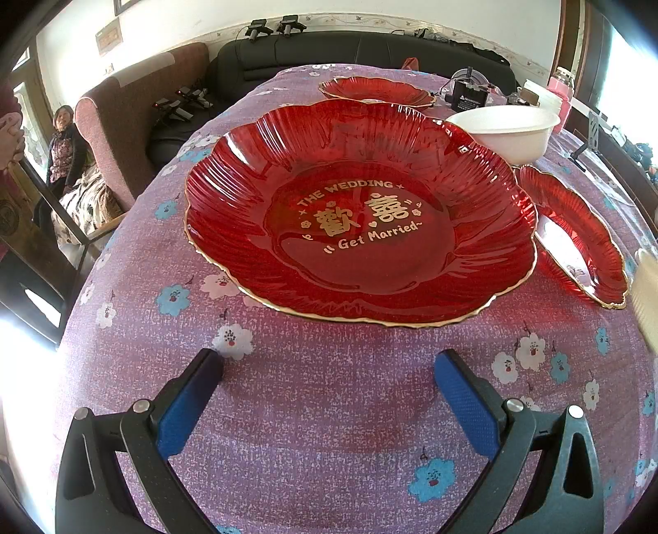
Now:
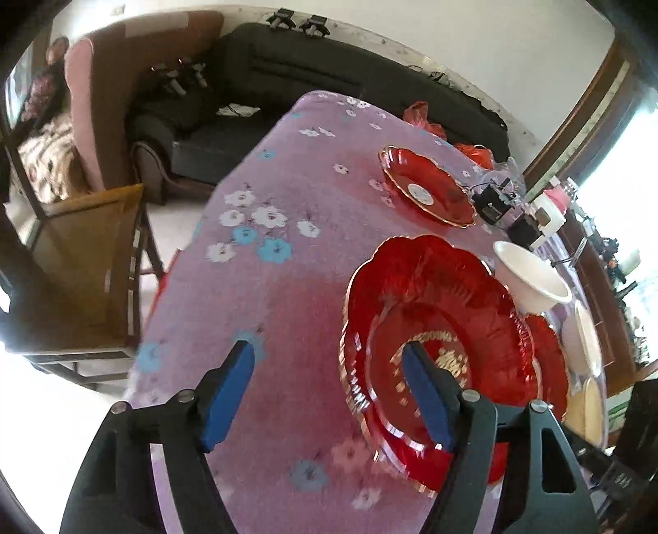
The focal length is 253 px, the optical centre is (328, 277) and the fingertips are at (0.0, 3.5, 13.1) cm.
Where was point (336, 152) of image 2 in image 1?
[286, 98]
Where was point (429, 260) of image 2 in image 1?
[343, 121]
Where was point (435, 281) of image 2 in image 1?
[359, 139]
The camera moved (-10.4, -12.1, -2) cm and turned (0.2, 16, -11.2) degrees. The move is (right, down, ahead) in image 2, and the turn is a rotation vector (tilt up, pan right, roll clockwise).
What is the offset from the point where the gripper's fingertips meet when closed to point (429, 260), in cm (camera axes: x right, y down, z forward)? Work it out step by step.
In image 1: (343, 121)
Lens distortion: too large to triangulate
Depth ≈ 20.6 cm
Right of the camera ≈ 8.7 cm
Down from the camera ≈ -1.4 cm
Offset = (right, down, depth) − fingertips = (8.7, -1.4, 20.6) − (0.0, 3.5, 13.1) = (8.7, -4.9, 7.5) cm
Between the fingers? no
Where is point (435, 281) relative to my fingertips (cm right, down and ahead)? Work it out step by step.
In image 1: (359, 139)
Lens distortion: too large to triangulate
Depth ≈ 21.5 cm
Right of the camera ≈ 9.7 cm
Down from the camera ≈ 0.4 cm
Offset = (right, down, depth) − fingertips = (9.7, 0.4, 21.5) − (0.0, 3.5, 13.1) = (9.7, -3.1, 8.4) cm
Between the fingers? no
